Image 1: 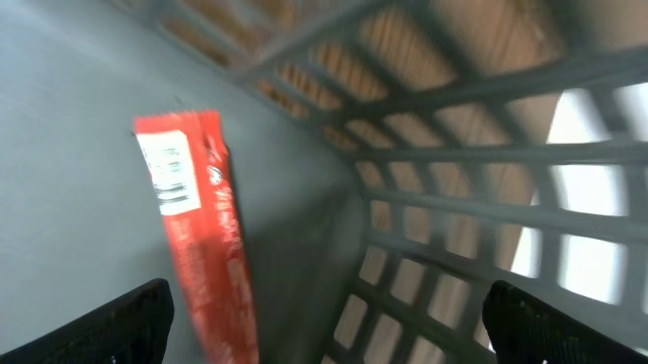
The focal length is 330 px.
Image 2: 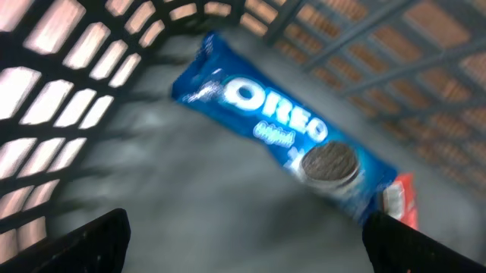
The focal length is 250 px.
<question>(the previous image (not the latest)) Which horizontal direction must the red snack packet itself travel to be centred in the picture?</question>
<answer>right</answer>
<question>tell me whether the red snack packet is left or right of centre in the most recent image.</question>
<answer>right</answer>
